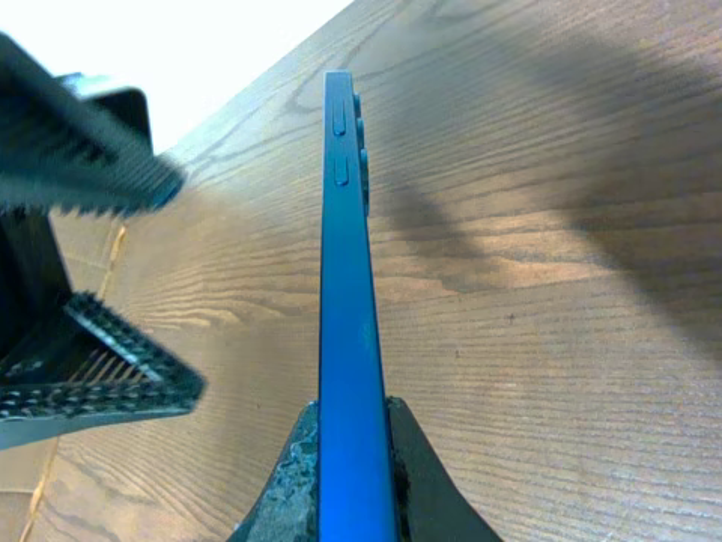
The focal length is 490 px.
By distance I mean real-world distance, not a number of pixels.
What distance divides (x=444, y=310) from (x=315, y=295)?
13.0 cm

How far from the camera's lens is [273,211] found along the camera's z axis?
490 millimetres

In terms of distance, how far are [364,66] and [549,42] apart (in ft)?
0.634

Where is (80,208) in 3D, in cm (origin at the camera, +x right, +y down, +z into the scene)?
(-6.1, -1.4, 10.4)

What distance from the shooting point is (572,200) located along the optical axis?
25.6 centimetres

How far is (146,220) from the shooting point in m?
0.794

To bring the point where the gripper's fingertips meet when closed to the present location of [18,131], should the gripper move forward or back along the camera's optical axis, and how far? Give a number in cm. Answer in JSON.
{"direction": "forward", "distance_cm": 1.9}

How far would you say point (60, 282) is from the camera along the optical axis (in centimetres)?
18.8

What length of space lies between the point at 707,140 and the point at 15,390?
11.48 inches

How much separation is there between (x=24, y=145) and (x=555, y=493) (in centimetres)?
23.2

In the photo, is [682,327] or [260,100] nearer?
[682,327]

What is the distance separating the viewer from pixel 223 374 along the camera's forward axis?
17.87 inches

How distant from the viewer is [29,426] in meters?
0.151

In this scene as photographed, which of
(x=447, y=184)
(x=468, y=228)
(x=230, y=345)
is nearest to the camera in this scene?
(x=468, y=228)

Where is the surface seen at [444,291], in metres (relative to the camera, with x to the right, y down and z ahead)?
(0.050, 0.012, 0.298)

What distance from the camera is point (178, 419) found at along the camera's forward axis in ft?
1.602

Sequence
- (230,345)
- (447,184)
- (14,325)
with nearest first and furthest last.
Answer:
(14,325)
(447,184)
(230,345)

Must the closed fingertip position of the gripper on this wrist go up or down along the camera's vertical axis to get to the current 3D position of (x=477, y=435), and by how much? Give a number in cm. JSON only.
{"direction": "down", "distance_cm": 5.0}

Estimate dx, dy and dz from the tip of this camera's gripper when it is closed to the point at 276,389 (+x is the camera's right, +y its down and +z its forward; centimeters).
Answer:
(-6.4, 6.0, 29.4)

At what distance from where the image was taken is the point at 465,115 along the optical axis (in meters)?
0.334

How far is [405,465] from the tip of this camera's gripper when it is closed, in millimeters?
29

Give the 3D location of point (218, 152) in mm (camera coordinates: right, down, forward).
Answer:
(-194, -161, 656)

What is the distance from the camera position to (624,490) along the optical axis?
0.651 feet

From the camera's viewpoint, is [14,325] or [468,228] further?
[468,228]

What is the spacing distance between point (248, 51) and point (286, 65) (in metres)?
0.059

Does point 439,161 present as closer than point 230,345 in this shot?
Yes

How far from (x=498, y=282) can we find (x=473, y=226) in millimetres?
43
